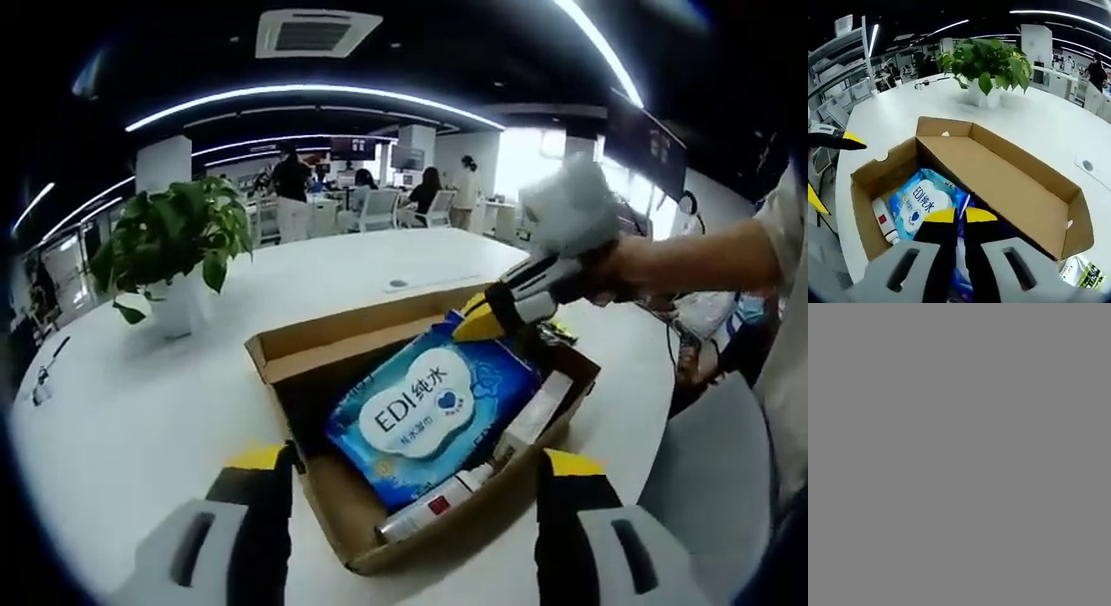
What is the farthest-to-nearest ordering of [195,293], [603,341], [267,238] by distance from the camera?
[267,238] → [603,341] → [195,293]

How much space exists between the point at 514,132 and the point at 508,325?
578.0 cm

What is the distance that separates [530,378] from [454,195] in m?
3.16

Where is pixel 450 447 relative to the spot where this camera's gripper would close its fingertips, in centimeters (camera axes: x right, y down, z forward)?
(3.0, 4.7, 7.8)

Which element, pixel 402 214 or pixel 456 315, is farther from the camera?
pixel 402 214

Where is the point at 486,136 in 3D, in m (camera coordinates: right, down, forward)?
(1.493, -4.124, 4.476)

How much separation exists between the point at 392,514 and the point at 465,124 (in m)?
6.40

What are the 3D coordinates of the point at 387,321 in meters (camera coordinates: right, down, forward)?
(-0.047, -0.012, 0.415)

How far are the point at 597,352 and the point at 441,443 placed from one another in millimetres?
394

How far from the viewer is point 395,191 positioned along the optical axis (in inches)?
100.25

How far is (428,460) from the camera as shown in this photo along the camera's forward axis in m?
0.20

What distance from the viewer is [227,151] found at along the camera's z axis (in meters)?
3.86

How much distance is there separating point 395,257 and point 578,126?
4.93 meters

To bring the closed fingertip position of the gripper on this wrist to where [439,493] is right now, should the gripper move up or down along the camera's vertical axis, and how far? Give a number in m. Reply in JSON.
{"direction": "down", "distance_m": 0.079}

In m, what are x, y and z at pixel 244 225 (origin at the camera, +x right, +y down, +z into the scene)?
(-0.333, -0.201, 0.406)

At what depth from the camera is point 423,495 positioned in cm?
18.2

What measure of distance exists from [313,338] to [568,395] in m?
0.33

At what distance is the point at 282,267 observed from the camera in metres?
0.69

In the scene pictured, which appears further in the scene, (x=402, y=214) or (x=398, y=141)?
(x=398, y=141)

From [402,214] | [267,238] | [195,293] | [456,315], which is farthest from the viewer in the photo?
[402,214]

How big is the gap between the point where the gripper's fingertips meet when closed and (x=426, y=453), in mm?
93

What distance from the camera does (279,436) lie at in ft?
0.80

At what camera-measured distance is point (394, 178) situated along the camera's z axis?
3328mm

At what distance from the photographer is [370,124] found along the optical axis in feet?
15.75

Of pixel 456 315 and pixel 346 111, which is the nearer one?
pixel 456 315

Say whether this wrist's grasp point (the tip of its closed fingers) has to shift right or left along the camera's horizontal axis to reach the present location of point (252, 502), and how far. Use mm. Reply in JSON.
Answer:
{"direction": "left", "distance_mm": 48}

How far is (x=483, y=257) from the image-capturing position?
2.863 feet
